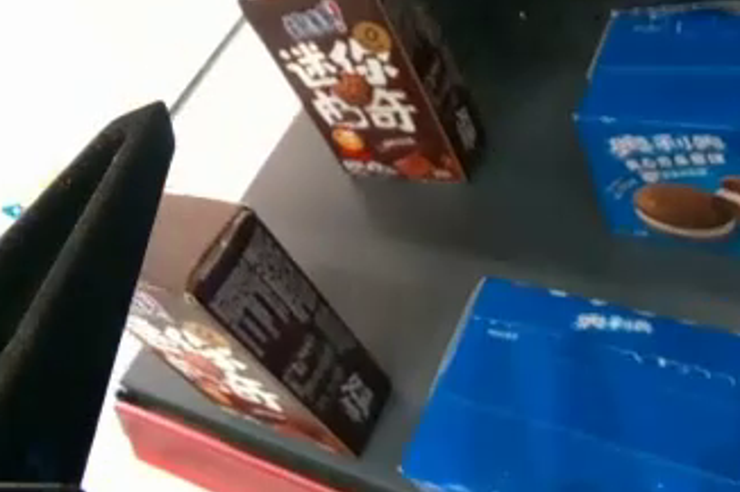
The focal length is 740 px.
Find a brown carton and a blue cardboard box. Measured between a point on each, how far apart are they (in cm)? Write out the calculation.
Brown carton: at (334, 10), depth ≈ 37.6 cm
Blue cardboard box: at (702, 60), depth ≈ 31.9 cm
Offset in the image plane ≈ 16.7 cm
Depth offset = 37.6 - 31.9 = 5.7 cm
Total distance = √(offset in the image plane² + depth offset²) = √(16.7² + 5.7²) = 17.6 cm
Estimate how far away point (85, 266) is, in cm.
9.5
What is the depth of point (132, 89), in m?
1.862
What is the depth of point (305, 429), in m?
0.348
